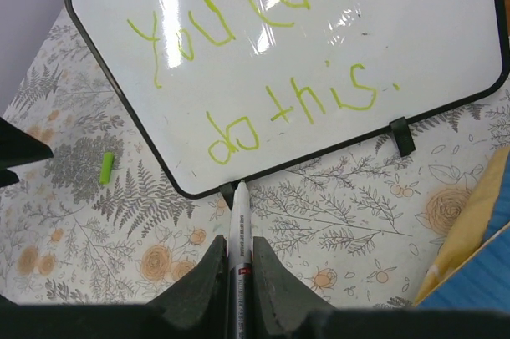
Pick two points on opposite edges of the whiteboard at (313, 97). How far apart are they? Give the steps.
Actual span ≈ 29.5 cm
Endpoints: (121, 97), (477, 97)
Apparent span = 477 - 121 = 356 px
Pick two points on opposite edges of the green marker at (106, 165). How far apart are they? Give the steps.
Actual span ≈ 4.4 cm
Endpoints: (104, 184), (109, 152)
Apparent span = √((109 - 104)² + (184 - 152)²) = 32 px
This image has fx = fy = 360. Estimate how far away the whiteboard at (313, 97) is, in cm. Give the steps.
Depth = focal length × actual span / apparent span = 360 × 29.5 / 356 = 29.8 cm
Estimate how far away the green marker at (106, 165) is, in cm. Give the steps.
Depth = focal length × actual span / apparent span = 360 × 4.4 / 32 = 49.5 cm
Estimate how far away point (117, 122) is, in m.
0.505
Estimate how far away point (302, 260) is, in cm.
32.6
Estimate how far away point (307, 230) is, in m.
0.333
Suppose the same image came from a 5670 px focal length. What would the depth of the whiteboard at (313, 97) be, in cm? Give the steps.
Depth = focal length × actual span / apparent span = 5670 × 29.5 / 356 = 469.8 cm
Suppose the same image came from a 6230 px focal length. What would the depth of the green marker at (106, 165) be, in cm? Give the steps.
Depth = focal length × actual span / apparent span = 6230 × 4.4 / 32 = 856.6 cm
